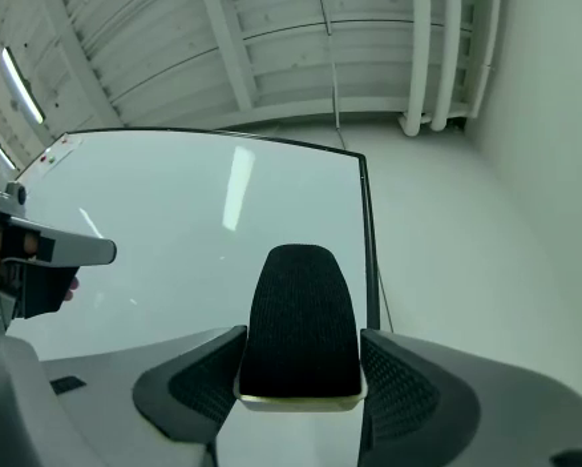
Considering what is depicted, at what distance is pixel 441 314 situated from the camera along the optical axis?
51.1cm

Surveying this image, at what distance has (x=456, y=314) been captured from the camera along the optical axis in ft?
1.629

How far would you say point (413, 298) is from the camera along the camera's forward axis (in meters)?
0.566

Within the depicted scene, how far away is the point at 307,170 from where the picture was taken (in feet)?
1.434

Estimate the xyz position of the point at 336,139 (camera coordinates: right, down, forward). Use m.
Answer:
(0.304, -0.636, 1.252)

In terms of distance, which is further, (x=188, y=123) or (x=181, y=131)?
(x=188, y=123)

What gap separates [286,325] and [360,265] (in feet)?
0.778

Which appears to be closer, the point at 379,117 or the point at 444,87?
the point at 444,87

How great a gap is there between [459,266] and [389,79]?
137.3 centimetres

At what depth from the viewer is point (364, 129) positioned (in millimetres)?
1282

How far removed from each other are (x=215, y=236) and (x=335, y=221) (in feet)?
0.691

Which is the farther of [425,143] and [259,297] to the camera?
[425,143]

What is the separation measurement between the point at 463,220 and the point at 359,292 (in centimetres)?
76.2

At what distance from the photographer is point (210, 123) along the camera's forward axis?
1.501 metres

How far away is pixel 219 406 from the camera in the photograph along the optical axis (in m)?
0.079

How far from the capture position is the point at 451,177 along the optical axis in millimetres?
848

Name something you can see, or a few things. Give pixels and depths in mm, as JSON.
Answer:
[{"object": "eraser", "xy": [302, 317], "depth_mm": 103}]

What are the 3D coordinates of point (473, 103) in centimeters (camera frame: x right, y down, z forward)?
(111.4, -79.8, 81.7)
